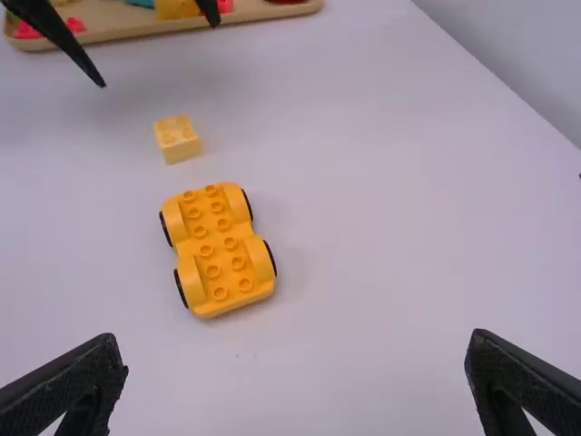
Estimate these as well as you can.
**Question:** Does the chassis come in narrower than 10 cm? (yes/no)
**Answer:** yes

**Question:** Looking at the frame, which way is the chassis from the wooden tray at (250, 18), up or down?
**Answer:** down

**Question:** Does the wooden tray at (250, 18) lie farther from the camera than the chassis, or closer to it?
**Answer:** farther

